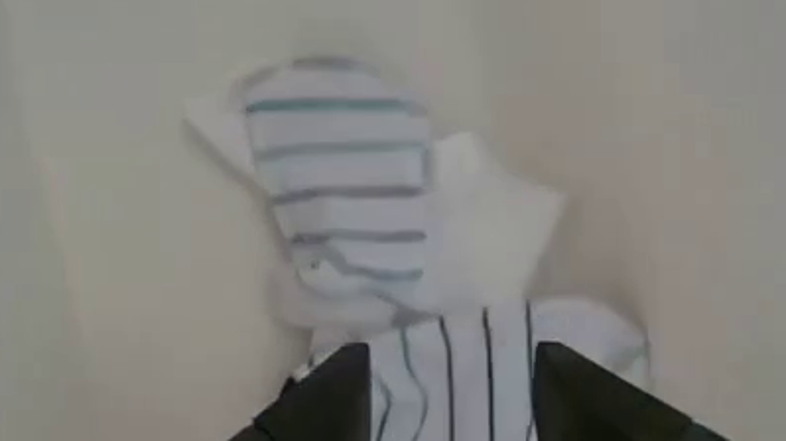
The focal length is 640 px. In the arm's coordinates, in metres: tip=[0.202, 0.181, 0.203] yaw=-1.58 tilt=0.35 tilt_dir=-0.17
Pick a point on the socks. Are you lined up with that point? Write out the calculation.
Socks: pixel (391, 280)
Where the gripper would land: (384, 295)
Offset right in the picture ≈ 0.003 m
Offset up in the picture ≈ 0.007 m
Picture right, in the arm's axes = (cos(yaw), sin(yaw)) = (cos(-1.58), sin(-1.58)) = (-0.009, -1.000)
Picture up, in the arm's axes = (-sin(yaw), cos(yaw)) = (1.000, -0.009)
Move = offset right × picture right + offset up × picture up = 0.003 × (-0.009, -1.000) + 0.007 × (1.000, -0.009) = (0.007, -0.003) m
Goal = tip + move = (0.202, 0.181) + (0.007, -0.003) = (0.209, 0.178) m
Distance to move = √(0.007² + (-0.003)²) = 0.008 m
Lined up (within 0.02 m)? 0.008 < 0.02, so yes
